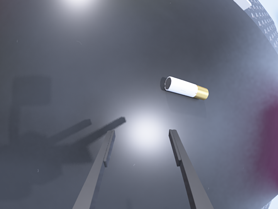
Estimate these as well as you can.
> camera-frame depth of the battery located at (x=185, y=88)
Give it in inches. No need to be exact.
7
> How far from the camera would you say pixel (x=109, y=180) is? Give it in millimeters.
153
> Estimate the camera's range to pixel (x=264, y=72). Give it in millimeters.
305
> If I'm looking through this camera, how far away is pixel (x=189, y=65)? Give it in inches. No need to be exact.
8
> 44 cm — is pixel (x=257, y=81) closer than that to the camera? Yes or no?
yes
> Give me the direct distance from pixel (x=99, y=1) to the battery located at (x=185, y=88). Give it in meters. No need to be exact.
0.18
